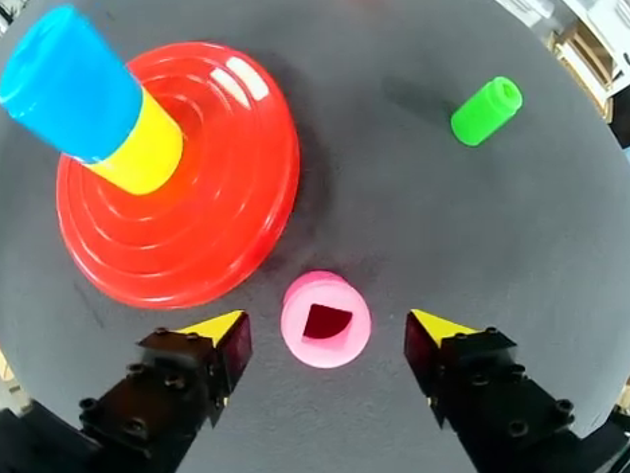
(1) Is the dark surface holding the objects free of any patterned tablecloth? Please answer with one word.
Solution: Yes
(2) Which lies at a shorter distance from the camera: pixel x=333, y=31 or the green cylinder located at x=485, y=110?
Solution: The green cylinder located at x=485, y=110.
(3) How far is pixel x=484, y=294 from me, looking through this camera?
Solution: Approx. 15.9 cm.
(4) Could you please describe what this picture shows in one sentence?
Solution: A gripper with two black and yellow fingers is above a dark grey round surface holding a pink hollow piece, a small green cylinder, and a round red base with yellow and blue pieces stacked on it.
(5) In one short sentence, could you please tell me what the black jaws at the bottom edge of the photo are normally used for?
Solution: They are normally used for grasping and holding objects.
